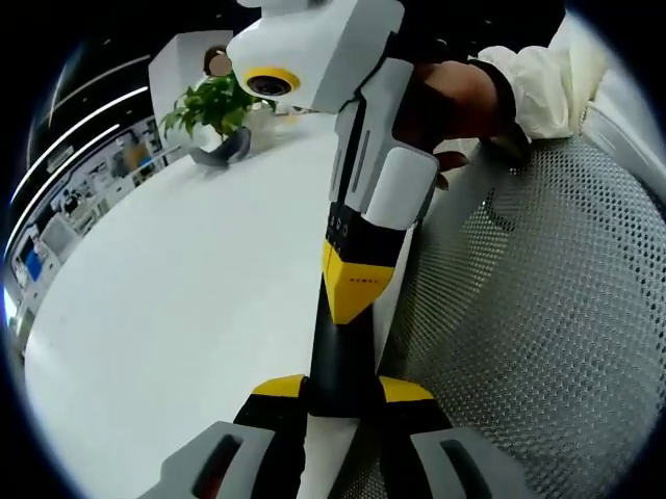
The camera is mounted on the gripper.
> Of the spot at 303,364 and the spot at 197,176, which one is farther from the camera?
the spot at 197,176
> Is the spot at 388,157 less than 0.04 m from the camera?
nope
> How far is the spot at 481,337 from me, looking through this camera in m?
0.107 m
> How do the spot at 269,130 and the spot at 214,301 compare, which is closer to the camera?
the spot at 214,301
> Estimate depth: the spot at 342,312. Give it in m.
0.109 m
